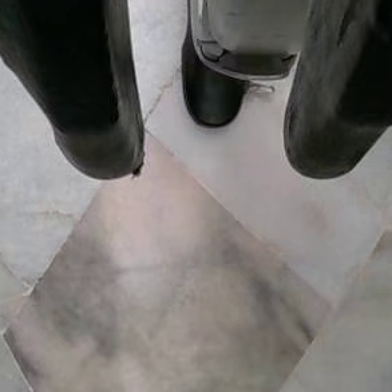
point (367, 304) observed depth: 62.4 cm
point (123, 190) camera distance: 61.6 cm
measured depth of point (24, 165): 61.5 cm
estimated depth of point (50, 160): 61.6 cm
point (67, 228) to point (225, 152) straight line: 20.3 cm
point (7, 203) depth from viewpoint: 61.4 cm
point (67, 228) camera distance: 61.5 cm
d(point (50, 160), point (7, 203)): 7.1 cm
